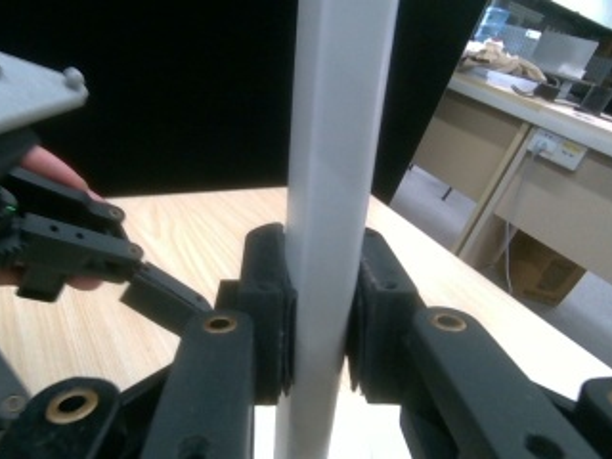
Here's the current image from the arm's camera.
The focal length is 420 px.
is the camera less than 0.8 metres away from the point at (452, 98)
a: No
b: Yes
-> a
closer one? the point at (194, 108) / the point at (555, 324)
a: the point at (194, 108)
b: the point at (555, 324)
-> a
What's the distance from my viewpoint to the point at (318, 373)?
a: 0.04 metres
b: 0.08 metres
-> b
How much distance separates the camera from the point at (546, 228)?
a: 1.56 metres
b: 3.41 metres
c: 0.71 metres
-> a
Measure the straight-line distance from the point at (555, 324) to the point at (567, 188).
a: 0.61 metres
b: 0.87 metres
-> a
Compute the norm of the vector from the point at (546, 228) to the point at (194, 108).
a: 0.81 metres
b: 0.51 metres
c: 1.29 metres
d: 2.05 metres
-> c
